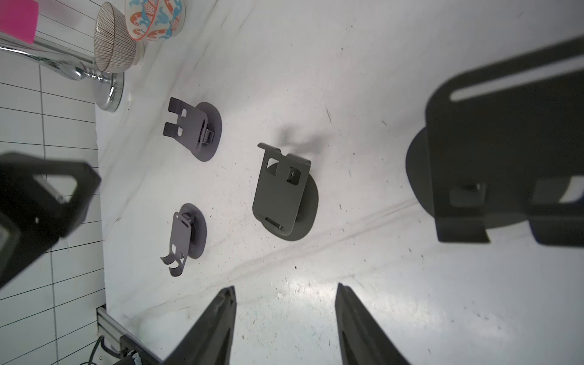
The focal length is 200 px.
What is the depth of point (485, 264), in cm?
14.6
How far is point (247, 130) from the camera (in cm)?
27.0
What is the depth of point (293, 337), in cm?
23.6
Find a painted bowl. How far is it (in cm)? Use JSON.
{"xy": [154, 19], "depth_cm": 29.7}
